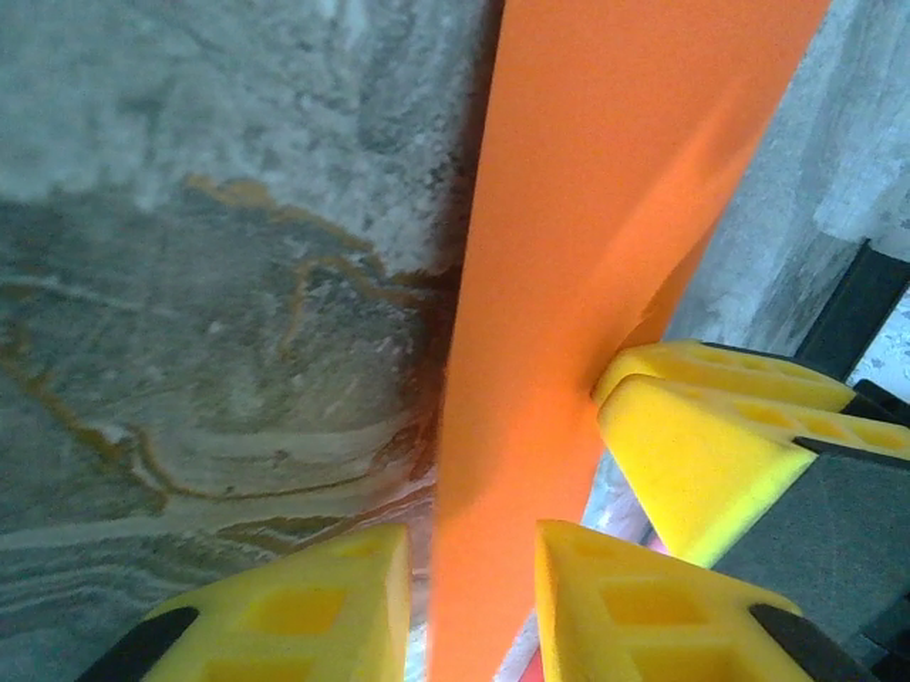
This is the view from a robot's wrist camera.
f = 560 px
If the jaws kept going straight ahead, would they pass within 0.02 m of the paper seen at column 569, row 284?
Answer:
no
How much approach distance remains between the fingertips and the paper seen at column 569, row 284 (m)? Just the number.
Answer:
0.026
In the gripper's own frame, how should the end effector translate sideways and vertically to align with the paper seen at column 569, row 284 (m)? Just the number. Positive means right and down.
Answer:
[0.018, -0.038]
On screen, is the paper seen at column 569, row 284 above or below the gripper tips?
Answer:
above
